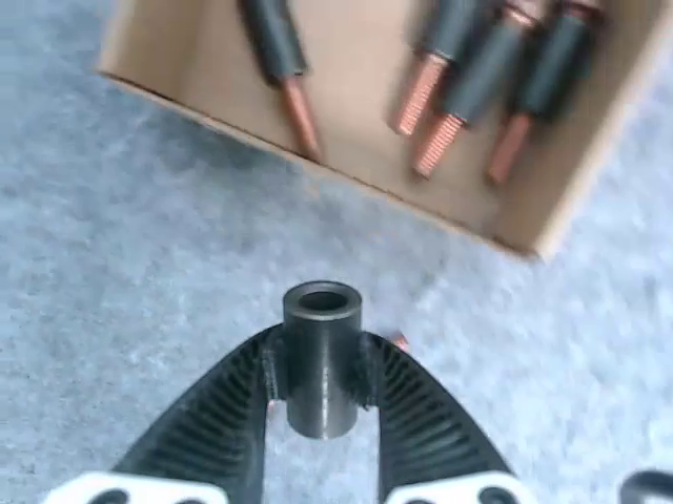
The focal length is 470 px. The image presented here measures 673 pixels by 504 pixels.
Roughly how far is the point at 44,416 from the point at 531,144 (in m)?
0.24

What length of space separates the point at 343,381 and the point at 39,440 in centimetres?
18.1

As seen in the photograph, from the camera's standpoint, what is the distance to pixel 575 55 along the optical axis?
170mm

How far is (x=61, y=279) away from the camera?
7.99 inches

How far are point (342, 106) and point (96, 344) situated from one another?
0.483 ft

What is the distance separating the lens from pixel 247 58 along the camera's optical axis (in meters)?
0.18

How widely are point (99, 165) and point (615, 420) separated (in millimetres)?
246

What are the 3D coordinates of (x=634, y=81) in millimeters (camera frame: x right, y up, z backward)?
(86, 52, -144)

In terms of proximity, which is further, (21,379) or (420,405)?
(21,379)

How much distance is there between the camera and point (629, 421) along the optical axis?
0.21m

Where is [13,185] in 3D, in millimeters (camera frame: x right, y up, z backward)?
(-139, 28, -196)

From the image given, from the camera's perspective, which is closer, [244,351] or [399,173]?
[244,351]

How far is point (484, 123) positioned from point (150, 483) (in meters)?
0.17

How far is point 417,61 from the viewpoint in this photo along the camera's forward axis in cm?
18.4

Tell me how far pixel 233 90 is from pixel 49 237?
0.10 m

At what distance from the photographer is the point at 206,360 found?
209 mm

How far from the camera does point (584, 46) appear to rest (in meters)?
0.17

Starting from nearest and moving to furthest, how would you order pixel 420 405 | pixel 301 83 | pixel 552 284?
1. pixel 420 405
2. pixel 301 83
3. pixel 552 284

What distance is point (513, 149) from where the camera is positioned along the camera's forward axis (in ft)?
0.61

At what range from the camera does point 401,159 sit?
0.19 metres

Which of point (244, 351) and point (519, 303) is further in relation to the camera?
point (519, 303)

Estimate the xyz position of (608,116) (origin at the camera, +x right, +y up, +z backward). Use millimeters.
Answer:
(80, 42, -148)

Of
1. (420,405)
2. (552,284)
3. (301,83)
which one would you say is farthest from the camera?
(552,284)
